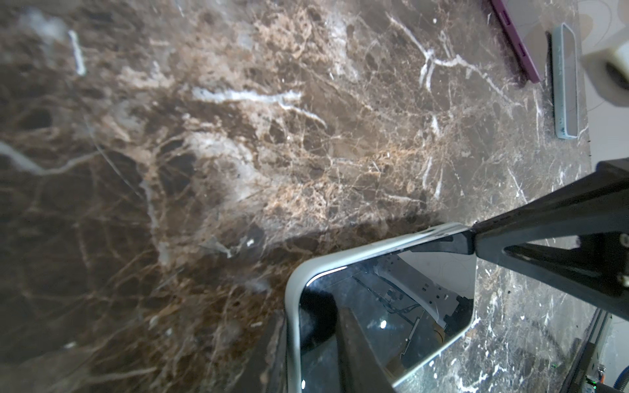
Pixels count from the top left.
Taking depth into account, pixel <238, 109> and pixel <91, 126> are 4.7 cm apart.
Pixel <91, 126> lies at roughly 6.9 cm from the camera.
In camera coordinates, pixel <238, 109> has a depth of 9.2 cm.
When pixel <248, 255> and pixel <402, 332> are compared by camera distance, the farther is pixel <402, 332>.
